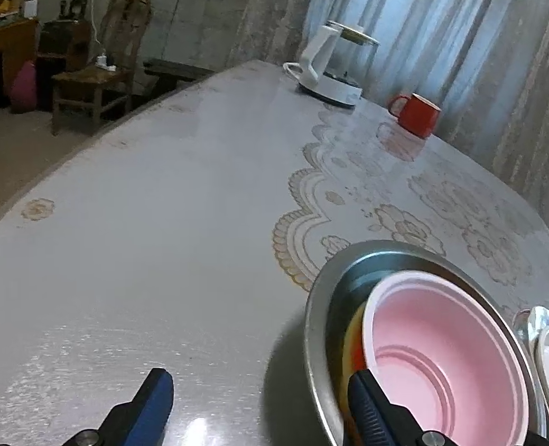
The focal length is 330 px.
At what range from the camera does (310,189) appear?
321 millimetres

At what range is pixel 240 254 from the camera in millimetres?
221

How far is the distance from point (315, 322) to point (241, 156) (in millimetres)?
238

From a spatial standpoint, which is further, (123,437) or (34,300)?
(34,300)

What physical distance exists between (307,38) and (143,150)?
1735 millimetres

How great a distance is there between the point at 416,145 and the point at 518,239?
0.938 feet

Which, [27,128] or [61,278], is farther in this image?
[27,128]

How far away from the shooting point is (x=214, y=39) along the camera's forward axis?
5.898 feet

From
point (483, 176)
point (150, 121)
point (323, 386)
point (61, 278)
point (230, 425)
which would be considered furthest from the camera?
point (483, 176)

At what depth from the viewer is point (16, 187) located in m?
1.298

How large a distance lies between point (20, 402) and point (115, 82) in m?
2.096

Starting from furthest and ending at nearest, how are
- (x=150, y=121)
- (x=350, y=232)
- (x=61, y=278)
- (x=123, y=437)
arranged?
(x=150, y=121) → (x=350, y=232) → (x=61, y=278) → (x=123, y=437)

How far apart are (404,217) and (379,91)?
5.365 ft

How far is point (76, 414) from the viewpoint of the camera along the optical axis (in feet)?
0.356

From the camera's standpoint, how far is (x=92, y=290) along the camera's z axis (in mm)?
162

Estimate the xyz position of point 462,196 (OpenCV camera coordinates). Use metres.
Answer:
(0.331, -0.061, 0.510)

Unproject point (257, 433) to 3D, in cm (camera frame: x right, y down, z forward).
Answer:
(-0.8, 9.9, 13.1)

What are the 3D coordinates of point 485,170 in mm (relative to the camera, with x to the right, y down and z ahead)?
(604, -179, 791)

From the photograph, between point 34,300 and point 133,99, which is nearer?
point 34,300

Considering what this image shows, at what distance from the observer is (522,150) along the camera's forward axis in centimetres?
145.4

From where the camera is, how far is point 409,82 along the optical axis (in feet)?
5.401

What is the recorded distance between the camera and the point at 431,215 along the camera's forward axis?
384mm

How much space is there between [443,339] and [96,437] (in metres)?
0.187
